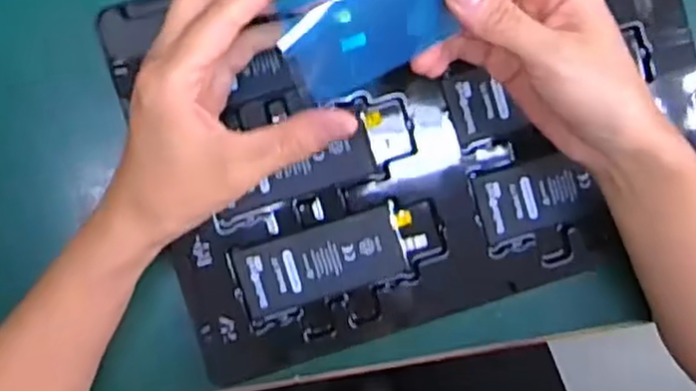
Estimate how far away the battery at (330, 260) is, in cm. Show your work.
Opposite edges: (240, 286), (400, 237)
Physical span ≈ 10.0 cm
Apparent span = √((400 − 240)² + (286 − 237)²) = 167 px
Focal length ≈ 750 px
Depth = focal length × physical span / apparent span = 750 × 10.0 / 167 = 44.9 cm
